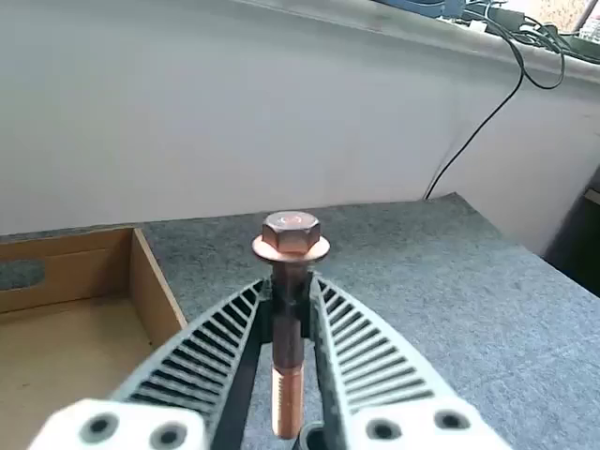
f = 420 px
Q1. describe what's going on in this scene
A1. a gripper with ribbed fingers is holding a hex-head bolt upright over a grey, felt-like surface. an open cardboard box sits on the left, and there's a pale wall behind. some dark cables are bunched on a ledge at the top right, with one hanging down.

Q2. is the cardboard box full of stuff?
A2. no, the part of the box that's in view looks empty.

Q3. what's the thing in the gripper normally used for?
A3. fastening parts together

Q4. How far from the surface at column 571, row 51 is the point at column 290, row 309 (centimetres)?
A4. 77.3

